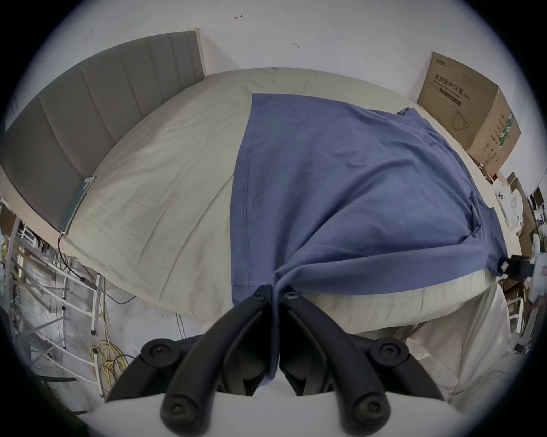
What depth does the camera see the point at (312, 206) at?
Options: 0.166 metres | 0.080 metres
0.166 metres

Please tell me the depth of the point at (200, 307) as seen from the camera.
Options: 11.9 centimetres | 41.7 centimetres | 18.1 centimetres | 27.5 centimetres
11.9 centimetres

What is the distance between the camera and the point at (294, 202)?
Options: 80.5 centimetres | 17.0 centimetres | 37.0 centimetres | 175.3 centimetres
17.0 centimetres

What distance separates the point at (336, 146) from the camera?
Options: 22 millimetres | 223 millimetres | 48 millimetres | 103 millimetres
223 millimetres

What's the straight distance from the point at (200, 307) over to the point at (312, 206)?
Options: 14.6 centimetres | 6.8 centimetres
14.6 centimetres

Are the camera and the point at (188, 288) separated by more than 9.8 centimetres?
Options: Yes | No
Yes

